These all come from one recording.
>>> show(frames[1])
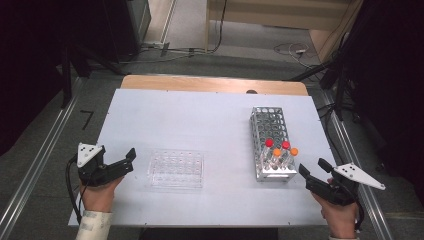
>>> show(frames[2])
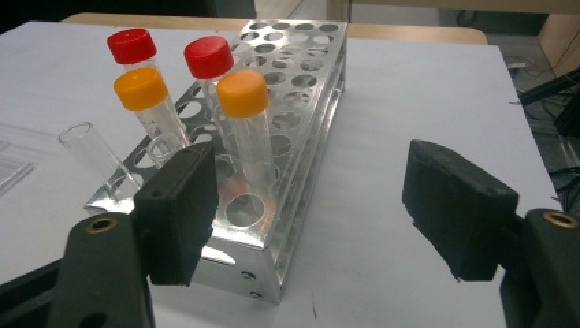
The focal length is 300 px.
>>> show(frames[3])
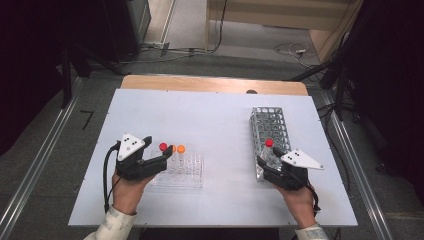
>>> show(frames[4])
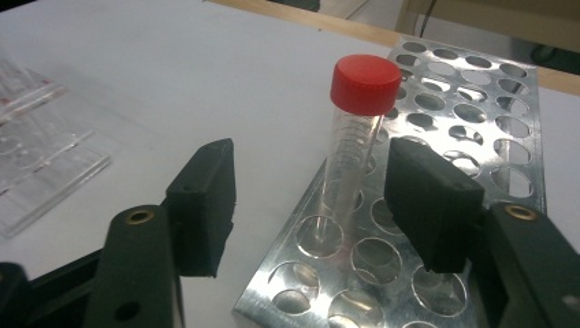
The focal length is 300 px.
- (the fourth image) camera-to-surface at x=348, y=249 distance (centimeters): 11.7
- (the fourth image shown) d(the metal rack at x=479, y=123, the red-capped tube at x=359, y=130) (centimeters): 11.5
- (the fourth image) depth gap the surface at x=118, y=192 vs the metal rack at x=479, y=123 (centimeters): 4.8
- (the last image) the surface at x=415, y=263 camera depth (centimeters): 11.3
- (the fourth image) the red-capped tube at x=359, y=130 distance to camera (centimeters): 9.8
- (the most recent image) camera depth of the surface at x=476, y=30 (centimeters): 205.3
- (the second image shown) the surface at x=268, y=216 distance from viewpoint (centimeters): 14.2
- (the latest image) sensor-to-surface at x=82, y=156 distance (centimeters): 23.5
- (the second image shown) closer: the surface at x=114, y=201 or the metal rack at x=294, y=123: surface at x=114, y=201
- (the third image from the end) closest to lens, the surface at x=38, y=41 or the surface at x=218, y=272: surface at x=218, y=272
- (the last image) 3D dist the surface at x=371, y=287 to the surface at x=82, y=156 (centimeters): 23.8
